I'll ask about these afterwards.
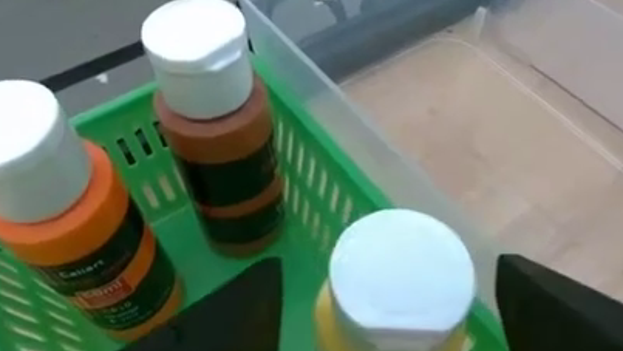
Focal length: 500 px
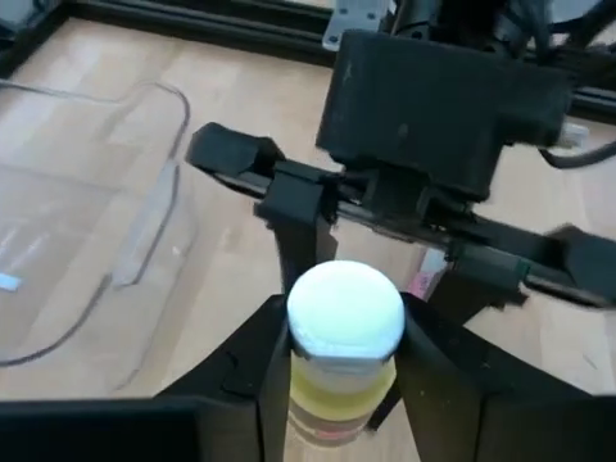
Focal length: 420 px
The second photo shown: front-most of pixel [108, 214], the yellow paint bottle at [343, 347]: the yellow paint bottle at [343, 347]
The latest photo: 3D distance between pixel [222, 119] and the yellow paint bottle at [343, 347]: 13.1 inches
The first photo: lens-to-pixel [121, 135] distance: 7.2 inches
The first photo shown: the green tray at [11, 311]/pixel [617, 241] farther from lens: pixel [617, 241]
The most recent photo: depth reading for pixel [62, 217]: 12.4 inches
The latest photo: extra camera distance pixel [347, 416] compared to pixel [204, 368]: 1.5 inches
